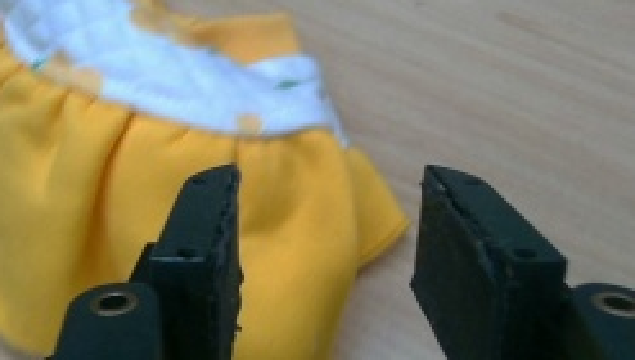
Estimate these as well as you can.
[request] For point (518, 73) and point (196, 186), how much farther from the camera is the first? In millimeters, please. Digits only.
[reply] 136
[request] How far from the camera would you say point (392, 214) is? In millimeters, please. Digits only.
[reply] 184
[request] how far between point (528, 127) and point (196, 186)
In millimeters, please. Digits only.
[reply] 155
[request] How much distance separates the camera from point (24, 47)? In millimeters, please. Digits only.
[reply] 165
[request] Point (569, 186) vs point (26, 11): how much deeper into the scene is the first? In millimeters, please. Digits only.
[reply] 29
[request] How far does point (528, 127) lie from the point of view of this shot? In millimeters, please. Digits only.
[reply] 211
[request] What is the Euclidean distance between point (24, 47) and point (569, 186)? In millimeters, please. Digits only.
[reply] 182
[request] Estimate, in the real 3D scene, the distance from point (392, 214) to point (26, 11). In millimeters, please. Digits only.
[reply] 131
